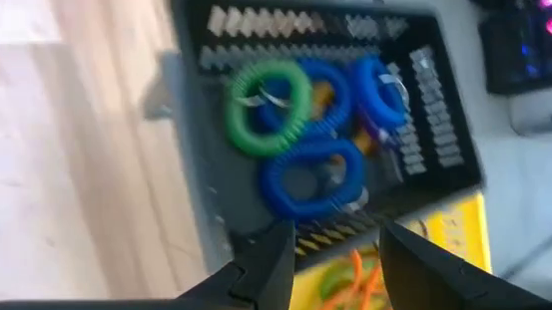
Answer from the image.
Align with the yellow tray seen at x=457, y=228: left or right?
Right, judging by the image.
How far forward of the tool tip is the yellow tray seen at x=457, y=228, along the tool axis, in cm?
About 11.0cm along the axis.
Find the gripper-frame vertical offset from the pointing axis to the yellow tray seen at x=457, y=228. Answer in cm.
The gripper should go 6.1cm down.
